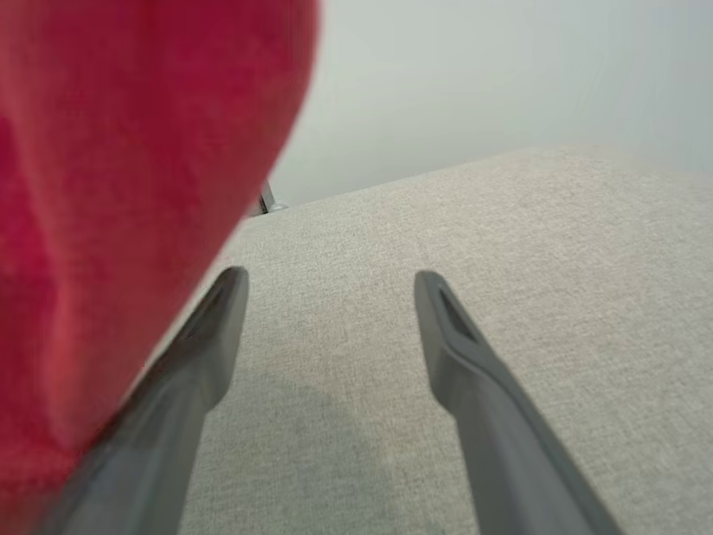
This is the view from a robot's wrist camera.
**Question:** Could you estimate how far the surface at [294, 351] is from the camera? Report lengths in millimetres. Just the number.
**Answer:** 249

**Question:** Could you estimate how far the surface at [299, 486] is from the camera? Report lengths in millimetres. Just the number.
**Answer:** 186

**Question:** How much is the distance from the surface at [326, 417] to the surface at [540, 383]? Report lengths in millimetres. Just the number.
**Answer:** 104

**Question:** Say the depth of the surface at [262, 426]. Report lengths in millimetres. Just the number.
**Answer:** 212

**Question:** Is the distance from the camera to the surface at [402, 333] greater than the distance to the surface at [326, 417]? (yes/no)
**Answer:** yes

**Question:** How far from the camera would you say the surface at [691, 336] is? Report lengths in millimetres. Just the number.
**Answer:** 211

